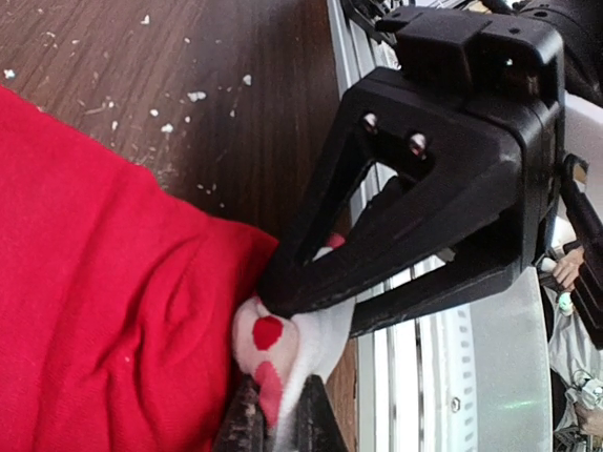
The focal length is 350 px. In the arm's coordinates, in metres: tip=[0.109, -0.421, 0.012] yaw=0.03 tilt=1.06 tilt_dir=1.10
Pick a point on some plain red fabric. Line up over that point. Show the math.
Plain red fabric: at (88, 291)
Where the gripper would land: (279, 390)
Gap right in the image ≈ -0.054 m
Gap up in the image ≈ 0.022 m
Image right, in the arm's axes = (cos(yaw), sin(yaw)) = (cos(0.03), sin(0.03)) = (1.000, 0.030)
Image up, in the arm's axes = (-sin(yaw), cos(yaw)) = (-0.030, 1.000)
Move = gap right · image right + gap up · image up = -0.054 · (1.000, 0.030) + 0.022 · (-0.030, 1.000) = (-0.055, 0.020) m
Target = tip + move = (0.109, -0.421) + (-0.055, 0.020) = (0.054, -0.401) m
Distance to move = √((-0.055)² + 0.020²) = 0.059 m
Lined up before the move (within 0.02 m)? 0.059 ≥ 0.02, so no
